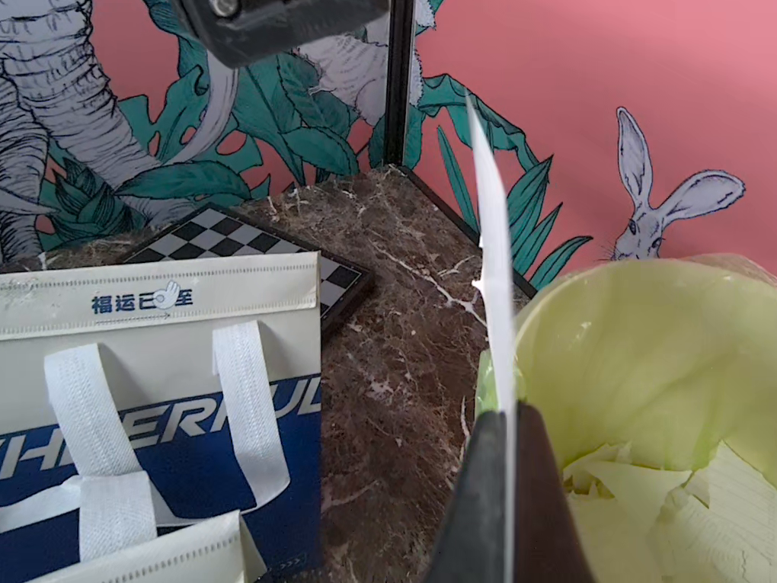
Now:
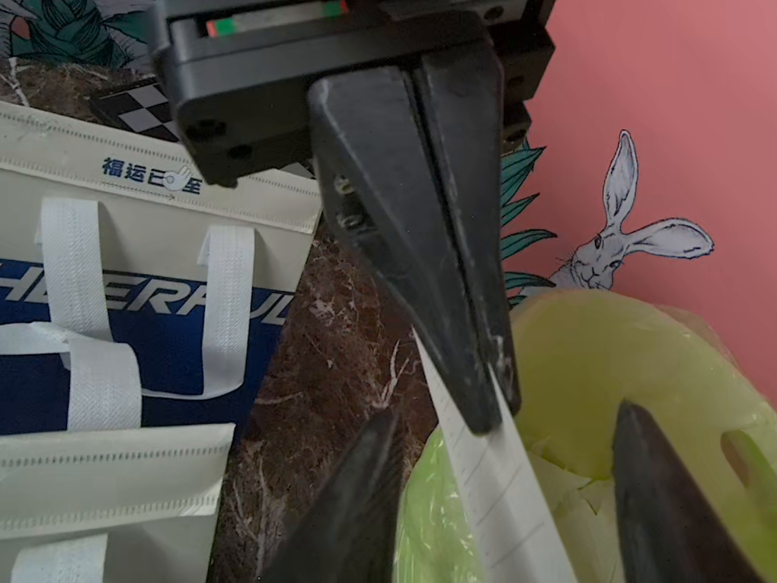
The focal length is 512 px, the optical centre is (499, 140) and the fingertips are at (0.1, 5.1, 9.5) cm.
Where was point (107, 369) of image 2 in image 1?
[117, 499]
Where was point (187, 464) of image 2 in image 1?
[200, 568]
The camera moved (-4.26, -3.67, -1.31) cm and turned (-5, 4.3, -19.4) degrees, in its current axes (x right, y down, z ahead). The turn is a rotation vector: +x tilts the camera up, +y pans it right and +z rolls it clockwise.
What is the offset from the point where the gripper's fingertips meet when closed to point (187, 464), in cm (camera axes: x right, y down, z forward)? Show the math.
Same point in image 1: (200, 568)
Lens distortion: small
With the camera's turn undone = (200, 568) rotated by (5, -4.3, 19.4) degrees = (46, 393)
Shift in x = 46 - 187 = -141 px
Pixels from centre = 46 - 499 = -453 px
Depth = (focal length * move right - pixels from centre * move ahead) / shift = (512 * (-4.26) - (-453) * (-1.31)) / (-141) = (-2181.12 - 593.43) / (-141) = -2774.55 / (-141) = 19.7 cm
Right of the camera ≈ -12.1 cm
Down from the camera ≈ 11.7 cm
From the fingertips = (right, down, depth) - fingertips = (-12.1, 11.7, 19.7) - (0.1, 5.1, 9.5) = (-12.2, 6.6, 10.2) cm
Between the fingers? no
